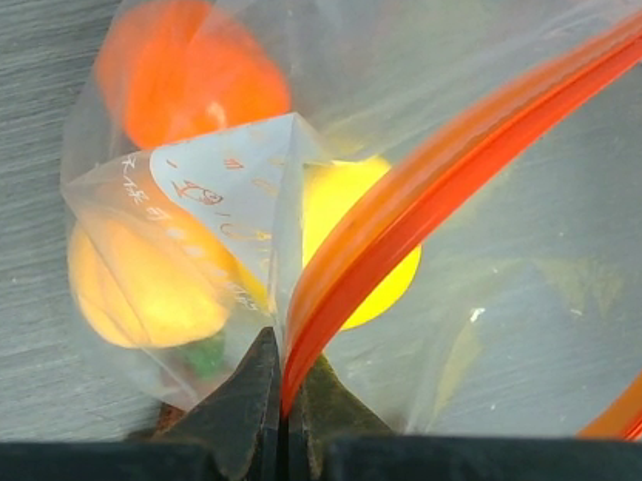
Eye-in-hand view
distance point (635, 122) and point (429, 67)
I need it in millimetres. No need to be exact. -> 128 millimetres
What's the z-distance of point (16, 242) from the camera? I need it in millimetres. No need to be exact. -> 305 millimetres
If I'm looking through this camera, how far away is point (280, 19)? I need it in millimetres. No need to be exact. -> 309 millimetres
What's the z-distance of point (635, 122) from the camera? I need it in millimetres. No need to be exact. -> 357 millimetres
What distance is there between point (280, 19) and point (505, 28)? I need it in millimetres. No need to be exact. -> 121 millimetres
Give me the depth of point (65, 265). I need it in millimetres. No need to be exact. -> 312 millimetres
